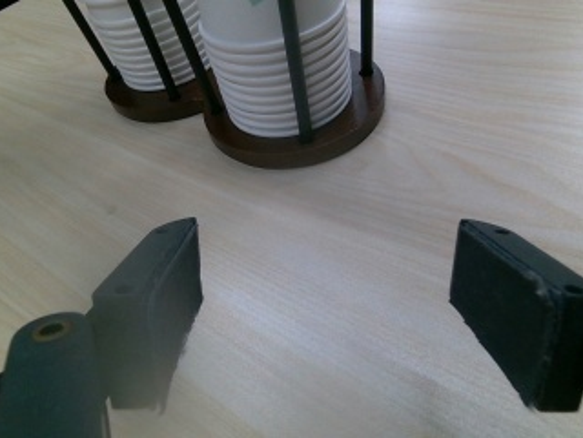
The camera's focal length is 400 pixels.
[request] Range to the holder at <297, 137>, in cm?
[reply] 20.3 cm
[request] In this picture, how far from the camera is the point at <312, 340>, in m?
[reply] 0.150 m
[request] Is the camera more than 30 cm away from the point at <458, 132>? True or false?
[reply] false
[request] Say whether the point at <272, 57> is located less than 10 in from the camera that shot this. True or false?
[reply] true
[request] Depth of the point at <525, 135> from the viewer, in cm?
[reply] 19.5 cm
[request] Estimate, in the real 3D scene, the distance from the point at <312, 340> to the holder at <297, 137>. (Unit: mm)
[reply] 102 mm
